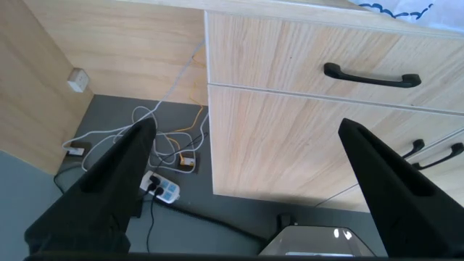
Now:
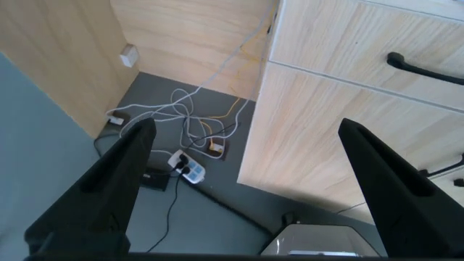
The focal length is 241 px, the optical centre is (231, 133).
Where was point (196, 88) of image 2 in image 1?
[157, 102]
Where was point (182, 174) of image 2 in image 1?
[156, 196]
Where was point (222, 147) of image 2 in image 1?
[193, 160]
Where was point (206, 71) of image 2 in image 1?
[163, 85]
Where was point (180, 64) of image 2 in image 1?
[135, 81]
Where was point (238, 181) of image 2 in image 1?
[214, 192]
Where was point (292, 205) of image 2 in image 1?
[272, 206]
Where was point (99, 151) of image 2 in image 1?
[61, 187]
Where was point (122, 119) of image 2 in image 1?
[82, 149]
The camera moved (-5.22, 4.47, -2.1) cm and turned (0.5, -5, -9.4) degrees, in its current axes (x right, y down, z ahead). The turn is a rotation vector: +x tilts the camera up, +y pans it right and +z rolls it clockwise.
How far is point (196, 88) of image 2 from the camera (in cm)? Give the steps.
Match in image 1: (157, 102)
Lens distortion: small
Without the rotation = (157, 102) rotated by (-0.5, 5, 9.4) degrees = (185, 95)
Parallax in x = 185 − 196 = -11 px
Pixels from centre = 185 − 231 = -46 px
Depth = (focal length × move right − pixels from centre × move ahead) ÷ parallax = (241 × (-5.22) − (-46) × (-2.1)) ÷ (-11) = (-1258.02 − 96.6) ÷ (-11) = -1354.62 ÷ (-11) = 123.1 cm
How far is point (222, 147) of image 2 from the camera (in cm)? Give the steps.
Match in image 1: (193, 160)
Lens distortion: small
Without the rotation = (193, 160) rotated by (-0.5, 5, 9.4) degrees = (210, 157)
Parallax in x = 210 − 222 = -12 px
Pixels from centre = 210 − 231 = -21 px
Depth = (focal length × move right − pixels from centre × move ahead) ÷ parallax = (241 × (-5.22) − (-21) × (-2.1)) ÷ (-12) = (-1258.02 − 44.1) ÷ (-12) = -1302.12 ÷ (-12) = 108.5 cm
